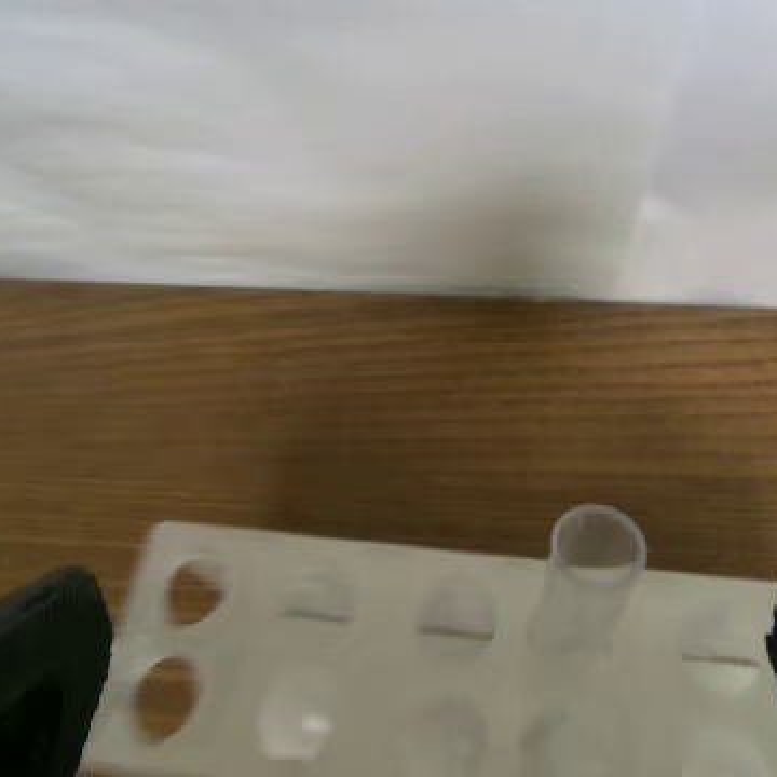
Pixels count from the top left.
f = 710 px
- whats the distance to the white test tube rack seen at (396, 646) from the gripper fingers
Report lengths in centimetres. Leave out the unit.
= 6.3
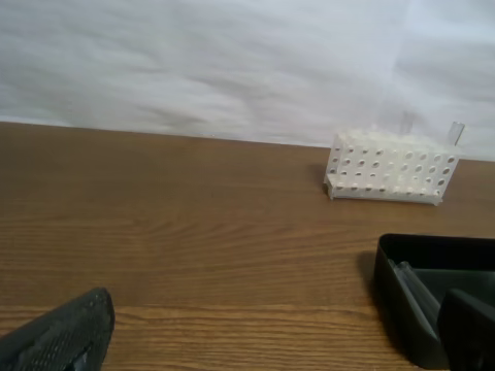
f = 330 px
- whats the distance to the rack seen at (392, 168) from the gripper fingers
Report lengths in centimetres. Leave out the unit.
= 42.4
